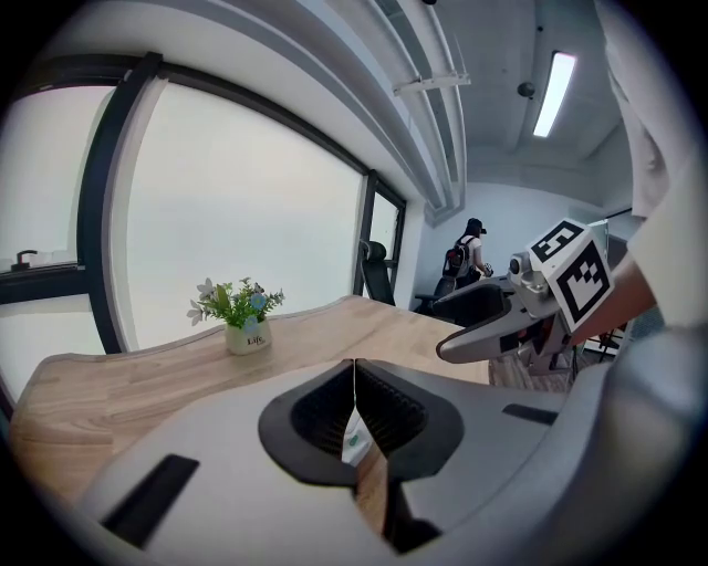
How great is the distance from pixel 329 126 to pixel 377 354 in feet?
4.063

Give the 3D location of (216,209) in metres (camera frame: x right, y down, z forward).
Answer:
(-0.617, -0.322, 0.596)

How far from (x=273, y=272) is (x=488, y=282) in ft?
3.222

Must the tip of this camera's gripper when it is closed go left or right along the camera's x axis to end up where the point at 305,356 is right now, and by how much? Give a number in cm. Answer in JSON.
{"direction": "left", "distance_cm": 13.2}

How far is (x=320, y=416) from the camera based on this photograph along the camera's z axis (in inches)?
2.65

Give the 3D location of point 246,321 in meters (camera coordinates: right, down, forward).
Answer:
(-0.229, 0.087, 0.318)

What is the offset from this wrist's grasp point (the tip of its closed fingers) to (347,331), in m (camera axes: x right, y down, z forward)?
(-0.026, 0.127, 0.470)

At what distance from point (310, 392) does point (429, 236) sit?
10.640ft

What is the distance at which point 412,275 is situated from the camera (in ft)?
7.325

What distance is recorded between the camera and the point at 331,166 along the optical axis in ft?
3.603

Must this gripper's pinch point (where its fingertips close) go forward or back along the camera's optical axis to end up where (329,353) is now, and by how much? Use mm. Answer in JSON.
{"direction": "forward", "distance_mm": 329}

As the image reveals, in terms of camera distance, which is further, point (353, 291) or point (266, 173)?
point (353, 291)

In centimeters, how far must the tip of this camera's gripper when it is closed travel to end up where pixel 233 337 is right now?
39.2

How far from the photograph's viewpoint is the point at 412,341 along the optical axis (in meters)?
0.550

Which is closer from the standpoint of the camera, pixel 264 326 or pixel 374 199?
pixel 264 326

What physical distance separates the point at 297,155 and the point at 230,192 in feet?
1.574

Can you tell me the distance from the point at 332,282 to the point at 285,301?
1.484ft

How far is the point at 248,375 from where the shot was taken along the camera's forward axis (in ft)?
0.993

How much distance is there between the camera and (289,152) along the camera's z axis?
0.806m

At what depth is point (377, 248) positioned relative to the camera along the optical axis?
3.917ft

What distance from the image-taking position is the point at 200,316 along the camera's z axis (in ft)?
1.048

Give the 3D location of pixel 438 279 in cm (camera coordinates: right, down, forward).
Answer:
(158.6, -2.6, 289.6)

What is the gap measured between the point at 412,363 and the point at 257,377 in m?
0.394

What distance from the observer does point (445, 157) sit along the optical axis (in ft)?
4.115

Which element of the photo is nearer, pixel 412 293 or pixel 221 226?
pixel 221 226

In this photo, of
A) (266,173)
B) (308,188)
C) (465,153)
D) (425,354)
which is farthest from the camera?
(465,153)

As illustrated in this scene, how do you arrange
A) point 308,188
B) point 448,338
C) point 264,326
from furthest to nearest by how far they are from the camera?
point 308,188
point 264,326
point 448,338
